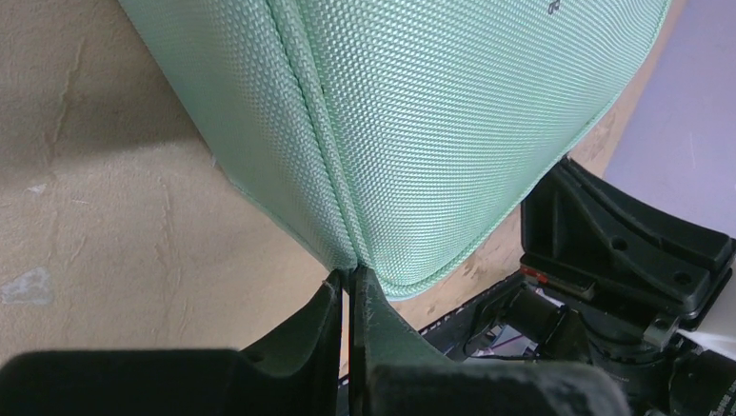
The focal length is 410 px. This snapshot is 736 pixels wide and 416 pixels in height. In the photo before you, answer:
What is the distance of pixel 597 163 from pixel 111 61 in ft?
2.223

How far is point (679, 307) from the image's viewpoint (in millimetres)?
204

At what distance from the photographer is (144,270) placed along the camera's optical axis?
186 mm

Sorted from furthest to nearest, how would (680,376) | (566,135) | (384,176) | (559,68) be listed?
(680,376), (566,135), (559,68), (384,176)

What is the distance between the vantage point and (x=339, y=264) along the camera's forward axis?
137mm

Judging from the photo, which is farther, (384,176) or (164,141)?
(164,141)

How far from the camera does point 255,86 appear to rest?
0.096m

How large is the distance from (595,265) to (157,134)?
242mm

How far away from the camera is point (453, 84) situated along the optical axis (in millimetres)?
122

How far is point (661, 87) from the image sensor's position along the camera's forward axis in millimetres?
652

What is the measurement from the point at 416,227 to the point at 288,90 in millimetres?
71

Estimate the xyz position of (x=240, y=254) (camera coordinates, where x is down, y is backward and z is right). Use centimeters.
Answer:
(2.5, -22.0, -6.8)

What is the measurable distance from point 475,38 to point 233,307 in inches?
7.53

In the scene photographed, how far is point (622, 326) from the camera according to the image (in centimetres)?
23.4

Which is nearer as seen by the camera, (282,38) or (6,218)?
(282,38)

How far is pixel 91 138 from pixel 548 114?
0.180m

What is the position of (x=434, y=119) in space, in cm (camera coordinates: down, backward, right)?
(-2.7, -12.4, 2.0)

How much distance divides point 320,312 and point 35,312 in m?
0.133

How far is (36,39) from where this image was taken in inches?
4.93

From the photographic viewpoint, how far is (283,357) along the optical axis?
7.4 cm

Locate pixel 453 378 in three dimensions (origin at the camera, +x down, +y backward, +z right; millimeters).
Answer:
(14, -33, 7)

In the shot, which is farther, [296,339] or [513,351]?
[513,351]

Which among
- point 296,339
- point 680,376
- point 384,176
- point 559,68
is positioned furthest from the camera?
point 680,376
